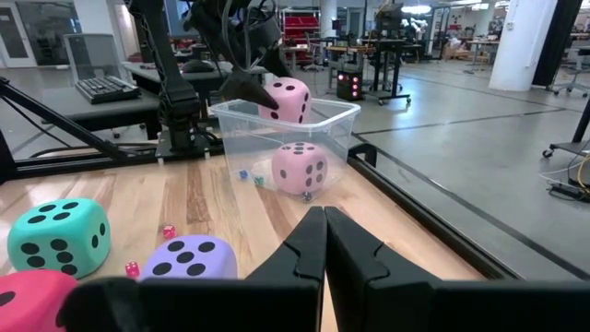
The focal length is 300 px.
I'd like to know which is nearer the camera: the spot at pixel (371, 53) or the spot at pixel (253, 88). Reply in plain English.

Should be the spot at pixel (253, 88).

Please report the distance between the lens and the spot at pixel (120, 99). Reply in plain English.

It's about 101.7 centimeters away.

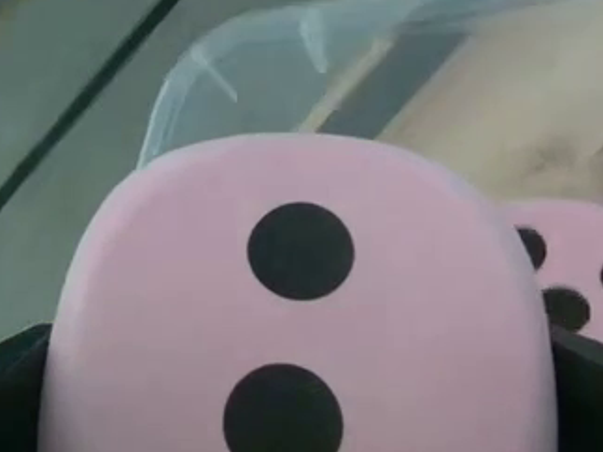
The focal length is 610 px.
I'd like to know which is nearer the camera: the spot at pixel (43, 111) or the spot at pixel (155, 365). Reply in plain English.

Should be the spot at pixel (155, 365).

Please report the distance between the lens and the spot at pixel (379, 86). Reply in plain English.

It's about 33.7 centimeters away.

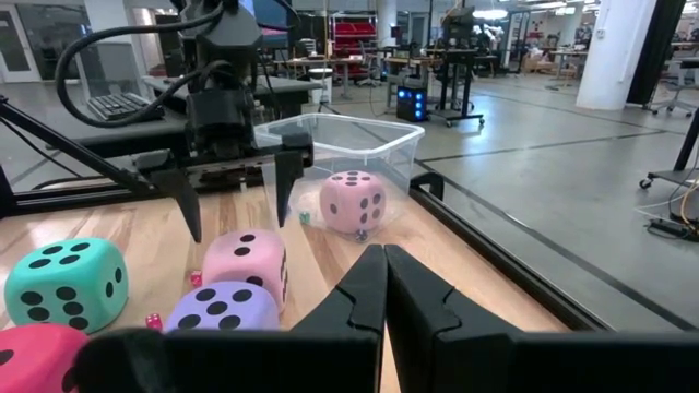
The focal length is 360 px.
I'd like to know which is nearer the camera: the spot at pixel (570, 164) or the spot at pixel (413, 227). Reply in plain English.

Should be the spot at pixel (413, 227).

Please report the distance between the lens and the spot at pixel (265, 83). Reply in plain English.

It's about 121.4 centimeters away.

